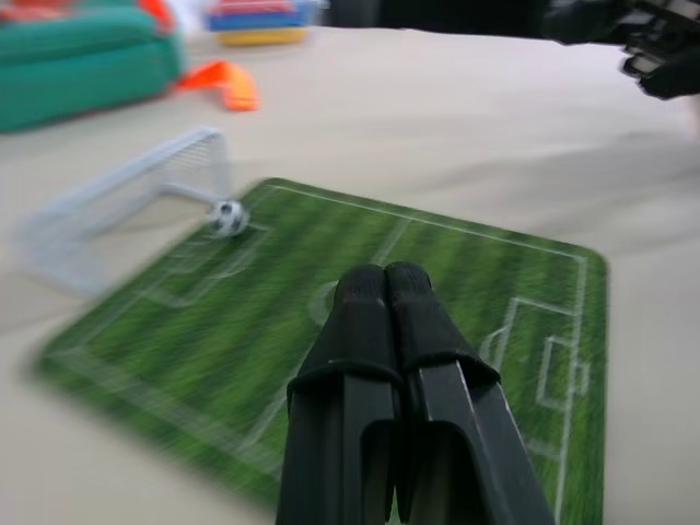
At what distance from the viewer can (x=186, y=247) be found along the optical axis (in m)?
0.270

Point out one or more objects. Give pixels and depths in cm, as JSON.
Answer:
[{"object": "goal", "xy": [121, 207], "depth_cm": 31.1}, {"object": "ball", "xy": [226, 216], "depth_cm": 28.0}]

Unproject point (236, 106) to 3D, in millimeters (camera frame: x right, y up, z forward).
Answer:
(-125, 174, 473)

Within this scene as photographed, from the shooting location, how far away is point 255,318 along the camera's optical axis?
217 mm

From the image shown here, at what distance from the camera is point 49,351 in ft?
0.671

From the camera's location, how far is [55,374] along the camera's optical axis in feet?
0.635

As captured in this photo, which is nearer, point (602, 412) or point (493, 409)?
point (493, 409)

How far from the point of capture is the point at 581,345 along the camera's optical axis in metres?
0.192

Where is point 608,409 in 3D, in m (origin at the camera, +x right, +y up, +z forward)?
(0.101, -0.057, 0.166)

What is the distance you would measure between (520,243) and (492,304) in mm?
60

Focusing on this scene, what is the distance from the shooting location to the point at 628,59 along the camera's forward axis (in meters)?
0.299

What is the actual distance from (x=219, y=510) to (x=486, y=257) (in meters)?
0.182

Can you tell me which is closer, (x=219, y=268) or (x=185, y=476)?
(x=185, y=476)

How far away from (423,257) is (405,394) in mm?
192

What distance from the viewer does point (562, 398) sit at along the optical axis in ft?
0.560

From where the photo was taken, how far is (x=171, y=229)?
0.941 feet

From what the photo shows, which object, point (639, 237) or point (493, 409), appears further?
point (639, 237)

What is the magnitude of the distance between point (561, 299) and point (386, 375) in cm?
18.5
